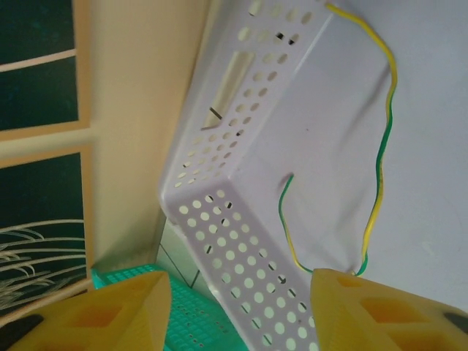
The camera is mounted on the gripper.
Reaching the teal basket at (200, 325) means the fingers travel 4.4 cm left, 25.4 cm down and 17.3 cm forward.
